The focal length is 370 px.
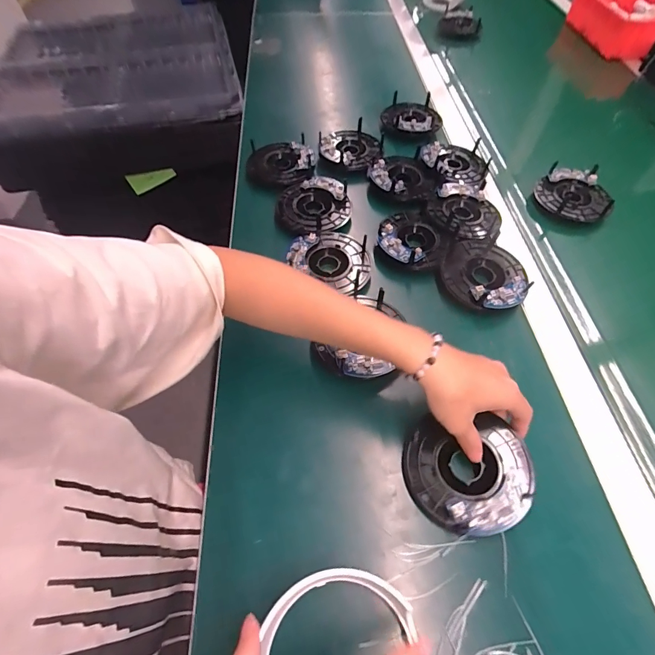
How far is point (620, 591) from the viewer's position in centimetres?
28.6

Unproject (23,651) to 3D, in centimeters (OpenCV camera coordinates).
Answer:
(-13.7, 14.6, 16.8)

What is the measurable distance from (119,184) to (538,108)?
4.122 feet

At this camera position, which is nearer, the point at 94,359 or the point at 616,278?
the point at 94,359

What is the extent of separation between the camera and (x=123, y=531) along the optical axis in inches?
9.31

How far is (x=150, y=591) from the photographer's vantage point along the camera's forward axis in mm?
253

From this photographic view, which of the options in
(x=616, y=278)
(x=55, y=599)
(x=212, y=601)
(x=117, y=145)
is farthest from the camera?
(x=616, y=278)

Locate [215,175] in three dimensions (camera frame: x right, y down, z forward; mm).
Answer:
(-265, -360, 882)

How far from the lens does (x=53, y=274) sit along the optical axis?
0.198 metres

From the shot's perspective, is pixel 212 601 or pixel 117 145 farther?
pixel 117 145

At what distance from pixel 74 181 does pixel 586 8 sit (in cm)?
126.9

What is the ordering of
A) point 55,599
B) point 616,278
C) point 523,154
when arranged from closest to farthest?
point 55,599, point 616,278, point 523,154

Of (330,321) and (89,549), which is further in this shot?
(330,321)

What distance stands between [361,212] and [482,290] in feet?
0.694

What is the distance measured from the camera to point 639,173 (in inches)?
31.30

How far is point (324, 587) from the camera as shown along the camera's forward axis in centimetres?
28.1

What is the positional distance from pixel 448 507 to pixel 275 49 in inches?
35.93

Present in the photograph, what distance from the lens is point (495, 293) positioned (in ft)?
1.371

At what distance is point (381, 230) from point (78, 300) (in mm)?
345

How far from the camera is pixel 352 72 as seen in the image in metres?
0.904

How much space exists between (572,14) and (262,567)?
4.359 feet

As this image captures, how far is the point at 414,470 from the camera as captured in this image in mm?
323

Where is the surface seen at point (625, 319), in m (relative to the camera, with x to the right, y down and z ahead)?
(0.758, -0.021, 0.945)
